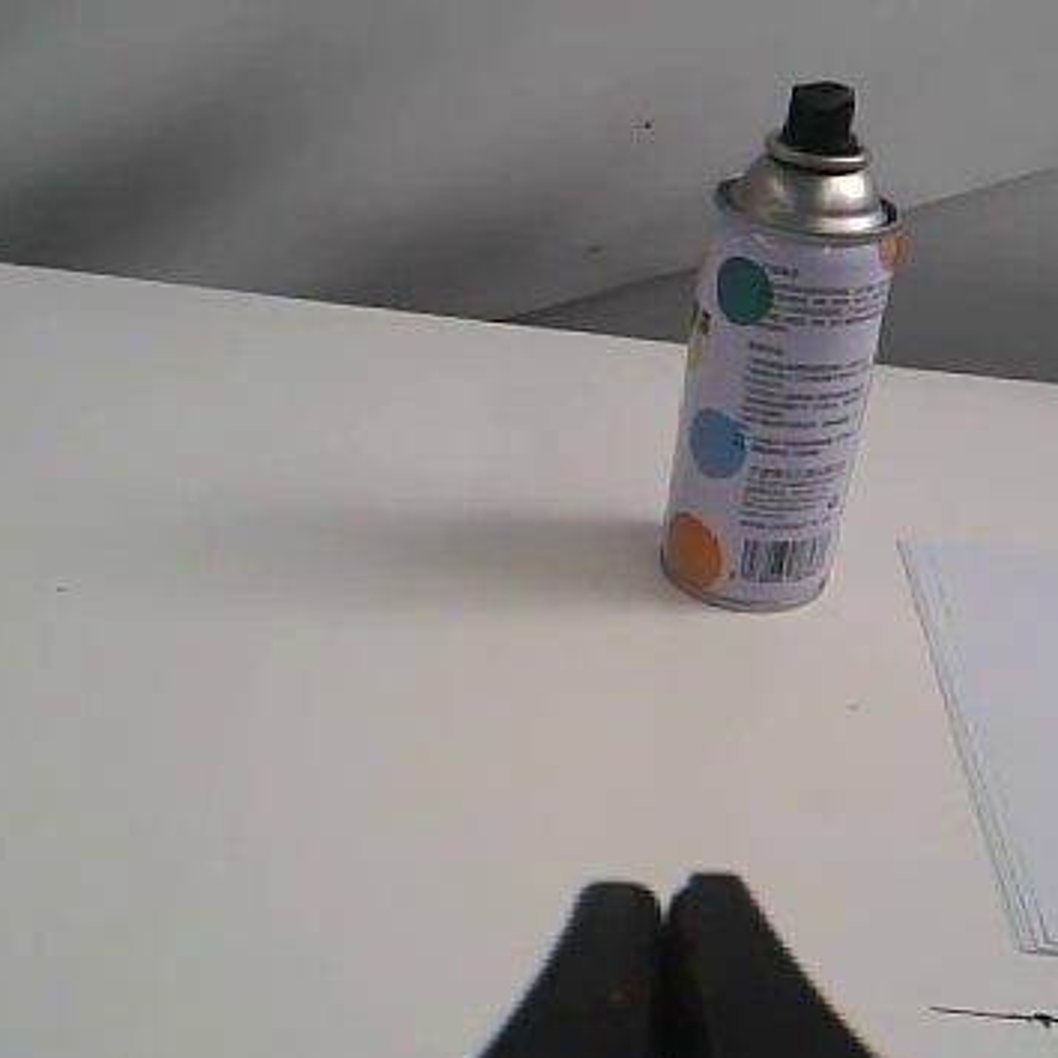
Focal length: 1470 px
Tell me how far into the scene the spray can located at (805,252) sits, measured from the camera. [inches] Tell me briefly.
In this image, the depth of the spray can located at (805,252) is roughly 17.3 in.
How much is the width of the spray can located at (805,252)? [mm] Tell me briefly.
The real-world width of the spray can located at (805,252) is close to 58 mm.
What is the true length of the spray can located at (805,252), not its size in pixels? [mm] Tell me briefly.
The estimated length of the spray can located at (805,252) is 169 mm.
